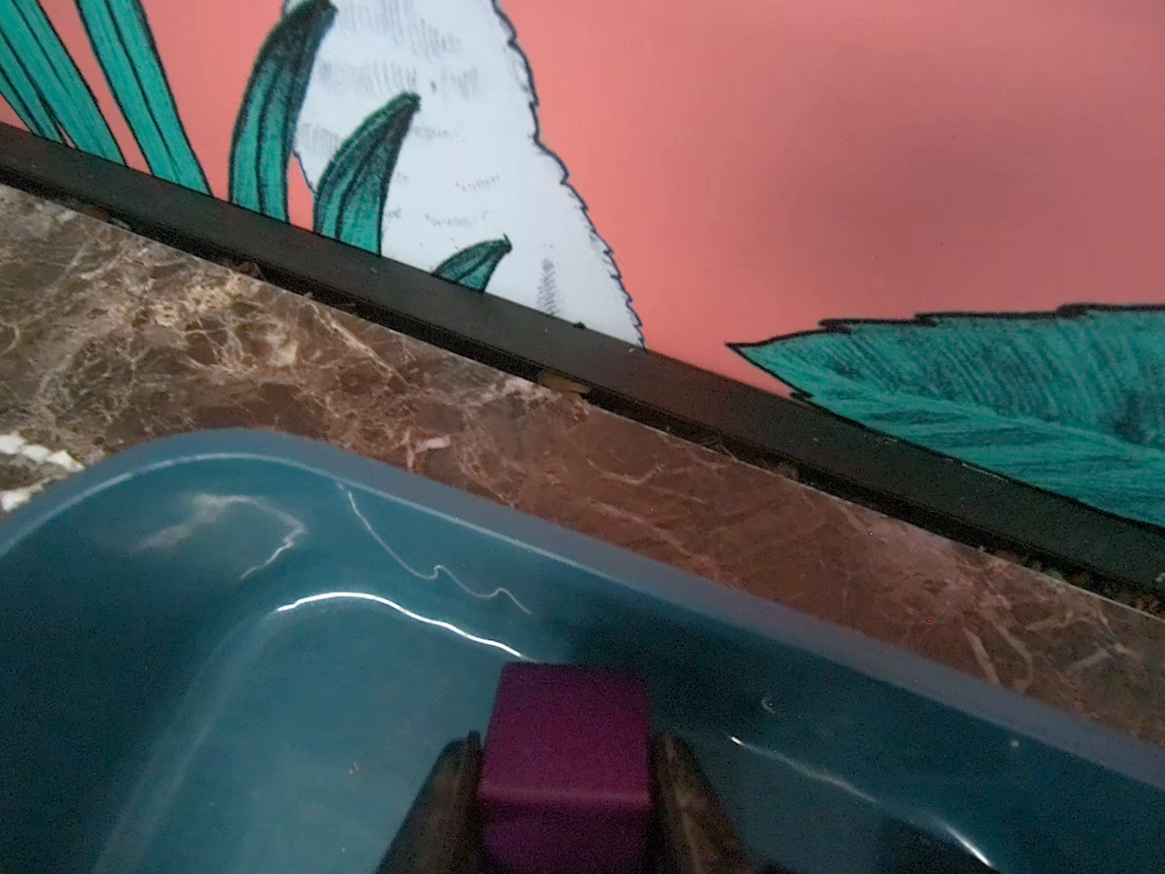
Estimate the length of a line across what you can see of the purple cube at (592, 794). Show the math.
Actual size ≈ 2.7 cm
Opposite edges: (479, 782), (654, 801)
Apparent size = √((654 - 479)² + (801 - 782)²) = 176 px
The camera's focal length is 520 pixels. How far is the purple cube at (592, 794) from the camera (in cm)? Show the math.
Distance = focal length · actual size / apparent size = 520 · 2.7 / 176 = 8.0 cm
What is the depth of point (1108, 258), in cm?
12.3
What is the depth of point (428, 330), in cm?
20.8
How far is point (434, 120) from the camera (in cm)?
16.1
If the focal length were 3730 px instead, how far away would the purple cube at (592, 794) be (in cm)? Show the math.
Distance = focal length · actual size / apparent size = 3730 · 2.7 / 176 = 57.2 cm
